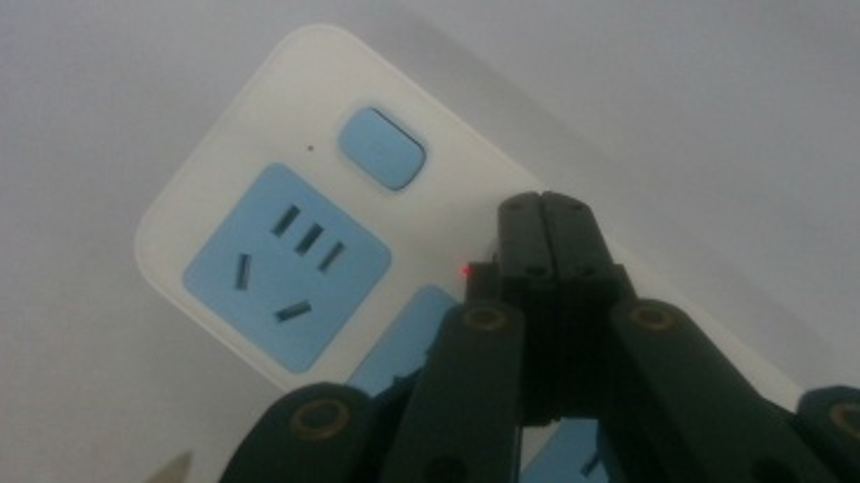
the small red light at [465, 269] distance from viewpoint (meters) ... 0.107
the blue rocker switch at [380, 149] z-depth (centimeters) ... 10.5
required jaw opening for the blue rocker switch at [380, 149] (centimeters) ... 1.1
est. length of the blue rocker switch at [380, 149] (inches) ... 0.7
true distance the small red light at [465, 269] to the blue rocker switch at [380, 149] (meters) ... 0.030
